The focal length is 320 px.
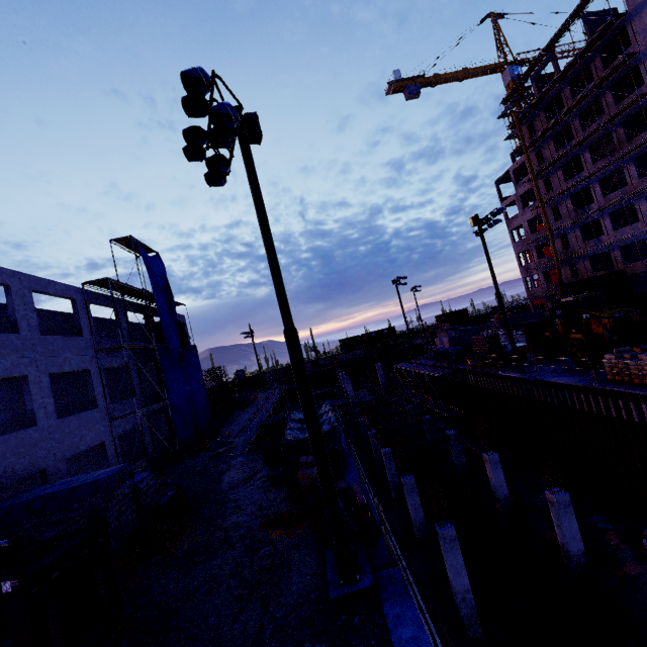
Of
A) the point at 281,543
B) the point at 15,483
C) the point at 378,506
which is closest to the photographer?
the point at 378,506

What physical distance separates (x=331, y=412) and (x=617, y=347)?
15.4 m

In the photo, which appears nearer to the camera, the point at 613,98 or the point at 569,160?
the point at 613,98

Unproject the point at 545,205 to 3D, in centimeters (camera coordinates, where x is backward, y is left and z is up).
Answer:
(-4462, -3061, 1625)

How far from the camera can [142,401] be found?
2220cm

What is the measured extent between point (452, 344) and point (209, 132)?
35904 mm

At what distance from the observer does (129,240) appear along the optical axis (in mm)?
23703

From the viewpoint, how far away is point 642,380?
557 inches

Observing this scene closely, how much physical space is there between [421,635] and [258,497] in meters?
8.42

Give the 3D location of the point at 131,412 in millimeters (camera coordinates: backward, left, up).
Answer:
(-19000, 11252, -5255)

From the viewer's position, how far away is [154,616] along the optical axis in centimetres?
663

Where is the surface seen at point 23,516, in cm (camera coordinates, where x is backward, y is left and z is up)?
(-1048, 971, -624)

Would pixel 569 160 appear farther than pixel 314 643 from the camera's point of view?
Yes

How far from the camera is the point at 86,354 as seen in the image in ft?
58.5

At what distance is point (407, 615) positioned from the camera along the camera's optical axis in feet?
19.7

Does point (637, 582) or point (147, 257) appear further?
point (147, 257)

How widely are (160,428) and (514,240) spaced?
187 ft

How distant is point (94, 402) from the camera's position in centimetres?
1772

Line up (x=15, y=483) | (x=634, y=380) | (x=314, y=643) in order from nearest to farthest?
(x=314, y=643) < (x=634, y=380) < (x=15, y=483)

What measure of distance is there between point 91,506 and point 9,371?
6.94 m

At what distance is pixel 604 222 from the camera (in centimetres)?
3719

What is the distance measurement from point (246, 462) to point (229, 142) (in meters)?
15.7

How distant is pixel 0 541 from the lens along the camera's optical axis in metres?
7.17
